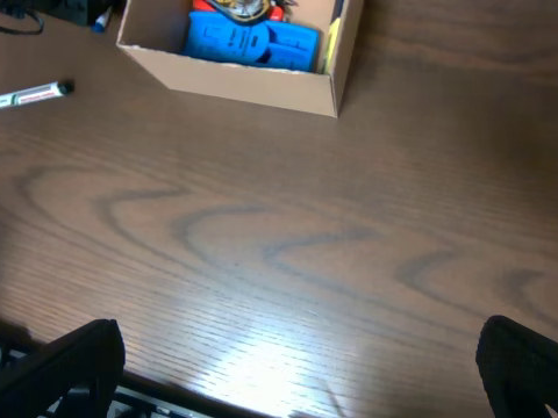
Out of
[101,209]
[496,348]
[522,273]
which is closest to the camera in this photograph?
[496,348]

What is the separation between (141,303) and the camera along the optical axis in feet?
1.333

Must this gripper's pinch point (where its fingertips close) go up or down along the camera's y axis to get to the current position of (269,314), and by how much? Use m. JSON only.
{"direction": "down", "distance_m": 0.071}

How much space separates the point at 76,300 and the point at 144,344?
93mm

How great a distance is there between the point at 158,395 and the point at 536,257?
393mm

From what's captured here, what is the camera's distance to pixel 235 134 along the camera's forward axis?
0.405 meters

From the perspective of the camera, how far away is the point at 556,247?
0.335 meters

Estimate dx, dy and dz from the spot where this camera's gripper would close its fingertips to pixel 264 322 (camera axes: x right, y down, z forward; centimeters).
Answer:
(-1.8, 7.9, 28.5)

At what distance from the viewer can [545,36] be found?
35.5 cm

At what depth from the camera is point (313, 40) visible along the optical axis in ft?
1.236

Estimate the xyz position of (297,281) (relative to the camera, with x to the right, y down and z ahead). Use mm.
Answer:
(18, 73, 377)

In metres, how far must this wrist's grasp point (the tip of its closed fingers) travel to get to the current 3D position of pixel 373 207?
0.292

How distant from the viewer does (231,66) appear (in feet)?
1.015

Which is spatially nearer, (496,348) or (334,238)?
(496,348)

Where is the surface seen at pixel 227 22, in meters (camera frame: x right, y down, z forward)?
(-0.053, -0.192, 0.388)

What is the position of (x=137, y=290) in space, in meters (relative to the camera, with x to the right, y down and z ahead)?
(-0.150, 0.087, 0.408)

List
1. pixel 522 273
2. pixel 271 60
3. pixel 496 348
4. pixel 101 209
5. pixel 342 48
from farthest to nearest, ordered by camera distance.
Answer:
pixel 101 209 > pixel 271 60 > pixel 522 273 > pixel 342 48 > pixel 496 348

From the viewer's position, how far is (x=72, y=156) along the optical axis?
43.9 cm

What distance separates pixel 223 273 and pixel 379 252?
0.159m

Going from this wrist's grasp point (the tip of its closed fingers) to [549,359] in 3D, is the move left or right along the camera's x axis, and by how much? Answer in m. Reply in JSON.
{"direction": "right", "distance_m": 0.046}

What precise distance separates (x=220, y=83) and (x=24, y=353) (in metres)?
0.350

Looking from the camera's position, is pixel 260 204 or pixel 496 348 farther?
pixel 260 204

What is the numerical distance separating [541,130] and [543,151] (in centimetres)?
2.1

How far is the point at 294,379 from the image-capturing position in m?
0.368

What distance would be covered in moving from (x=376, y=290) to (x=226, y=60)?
0.903 feet

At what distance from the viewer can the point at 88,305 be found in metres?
0.417

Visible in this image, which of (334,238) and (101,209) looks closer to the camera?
(334,238)
